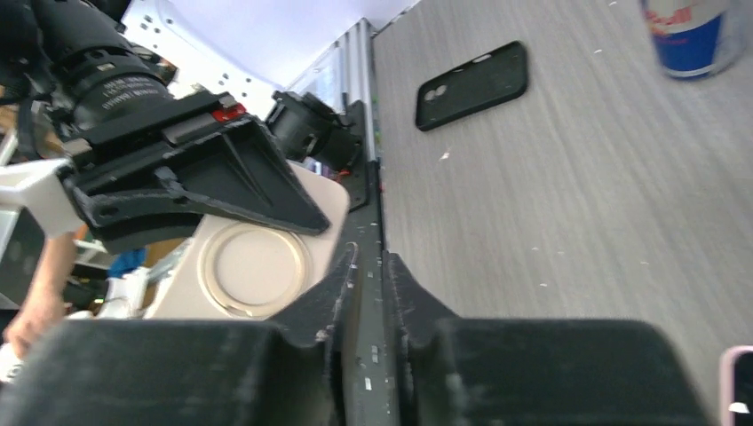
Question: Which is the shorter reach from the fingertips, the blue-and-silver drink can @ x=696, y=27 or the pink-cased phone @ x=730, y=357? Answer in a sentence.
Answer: The fingertips lie closer to one of the blue-and-silver drink can @ x=696, y=27 and the pink-cased phone @ x=730, y=357: the pink-cased phone.

